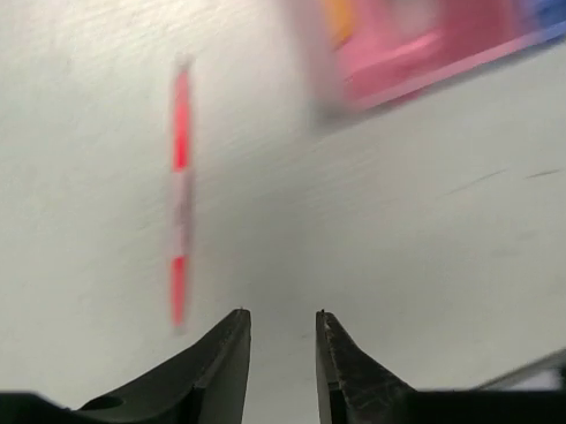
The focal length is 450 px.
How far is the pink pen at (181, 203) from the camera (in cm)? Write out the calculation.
Physical size ~ 14.3 cm
Opposite edges: (179, 324), (184, 66)
Size in the image = sqrt((184 - 179)**2 + (324 - 66)**2) = 258 px
Depth = focal length * physical size / size in the image = 450 * 14.3 / 258 = 24.9 cm
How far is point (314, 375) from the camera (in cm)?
30.6
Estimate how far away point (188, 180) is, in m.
0.239
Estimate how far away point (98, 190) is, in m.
0.235
